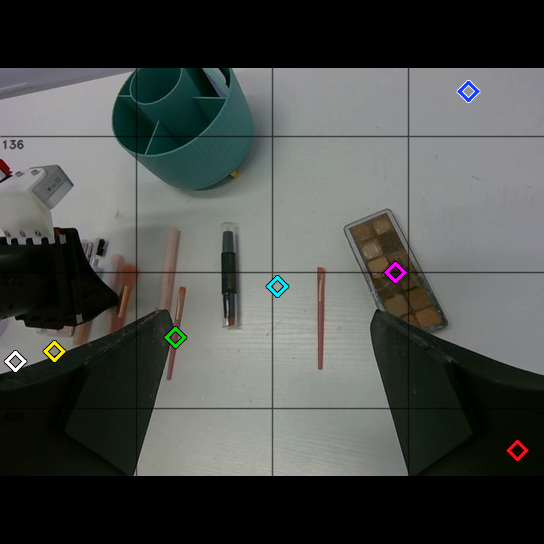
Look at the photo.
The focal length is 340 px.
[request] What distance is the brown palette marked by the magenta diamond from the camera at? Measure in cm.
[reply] Depth: 32.7 cm.
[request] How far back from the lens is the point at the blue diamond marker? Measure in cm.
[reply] Maybe 36.3 cm.
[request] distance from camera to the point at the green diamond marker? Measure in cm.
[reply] Estimated at 38.1 cm.
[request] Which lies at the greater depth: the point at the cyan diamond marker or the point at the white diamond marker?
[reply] The farther one is the point at the white diamond marker.
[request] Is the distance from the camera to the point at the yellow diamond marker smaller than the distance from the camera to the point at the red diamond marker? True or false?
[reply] False
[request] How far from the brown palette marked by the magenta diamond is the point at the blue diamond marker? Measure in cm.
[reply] The distance is about 22.3 cm.
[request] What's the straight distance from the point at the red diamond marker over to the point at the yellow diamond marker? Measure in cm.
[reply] Just about 49.4 cm.
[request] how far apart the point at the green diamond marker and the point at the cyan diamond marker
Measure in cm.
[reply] Straight line: 13.0 cm.
